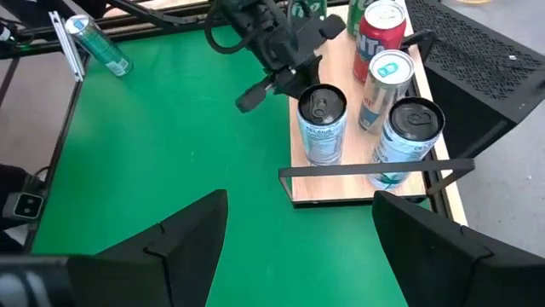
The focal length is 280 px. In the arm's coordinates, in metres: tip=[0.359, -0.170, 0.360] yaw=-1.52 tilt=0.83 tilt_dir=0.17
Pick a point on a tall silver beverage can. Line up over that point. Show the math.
Tall silver beverage can: at (392, 63)
Spot straight below the gripper: (311, 267)
Error right in the picture ≈ 0.114 m
Error up in the picture ≈ 0.220 m
Picture right, in the arm's axes = (cos(yaw), sin(yaw)) = (cos(-1.52), sin(-1.52)) = (0.051, -0.999)
Picture up, in the arm's axes = (-sin(yaw), cos(yaw)) = (0.999, 0.051)
Move = error right × picture right + error up × picture up = 0.114 × (0.051, -0.999) + 0.220 × (0.999, 0.051) = (0.226, -0.103) m
New position = tip + move = (0.359, -0.170) + (0.226, -0.103) = (0.585, -0.273) m
Length of the move = √(0.226² + (-0.103)²) = 0.248 m
Lined up already (within 0.02 m)? 0.248 ≥ 0.02, so no
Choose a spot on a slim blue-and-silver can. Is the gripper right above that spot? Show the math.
Slim blue-and-silver can: at (322, 112)
Spot straight below the gripper: (311, 267)
Error right in the picture ≈ 0.021 m
Error up in the picture ≈ 0.147 m
Picture right, in the arm's axes = (cos(yaw), sin(yaw)) = (cos(-1.52), sin(-1.52)) = (0.051, -0.999)
Picture up, in the arm's axes = (-sin(yaw), cos(yaw)) = (0.999, 0.051)
Move = error right × picture right + error up × picture up = 0.021 × (0.051, -0.999) + 0.147 × (0.999, 0.051) = (0.148, -0.013) m
New position = tip + move = (0.359, -0.170) + (0.148, -0.013) = (0.507, -0.183) m
Length of the move = √(0.148² + (-0.013)²) = 0.149 m
Lined up (within 0.02 m)? 0.149 ≥ 0.02, so no
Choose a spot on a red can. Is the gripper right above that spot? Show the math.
Red can: at (383, 24)
Spot straight below the gripper: (311, 267)
Error right in the picture ≈ 0.117 m
Error up in the picture ≈ 0.298 m
Picture right, in the arm's axes = (cos(yaw), sin(yaw)) = (cos(-1.52), sin(-1.52)) = (0.051, -0.999)
Picture up, in the arm's axes = (-sin(yaw), cos(yaw)) = (0.999, 0.051)
Move = error right × picture right + error up × picture up = 0.117 × (0.051, -0.999) + 0.298 × (0.999, 0.051) = (0.304, -0.102) m
New position = tip + move = (0.359, -0.170) + (0.304, -0.102) = (0.663, -0.272) m
Length of the move = √(0.304² + (-0.102)²) = 0.321 m
Lined up (within 0.02 m)? 0.321 ≥ 0.02, so no
